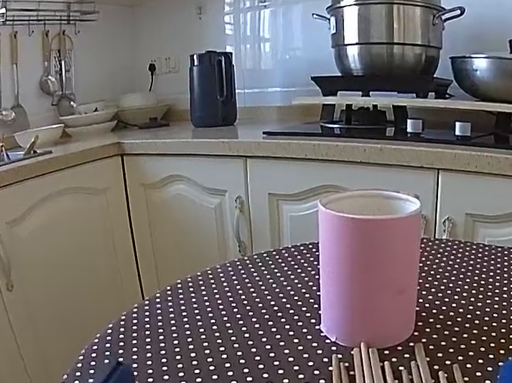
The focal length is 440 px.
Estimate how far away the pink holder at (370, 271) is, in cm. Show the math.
Physical size ≈ 7.8 cm
Edge pixels: (319, 269), (419, 269)
Size in the image = 419 - 319 = 100 px
Depth = focal length × physical size / size in the image = 440 × 7.8 / 100 = 34.3 cm
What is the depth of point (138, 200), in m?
1.129
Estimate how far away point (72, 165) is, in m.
0.954
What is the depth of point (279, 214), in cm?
95.1
